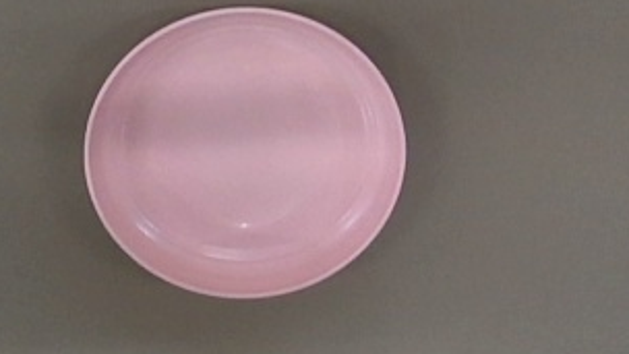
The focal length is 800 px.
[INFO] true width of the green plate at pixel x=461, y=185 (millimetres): Green plate not found.
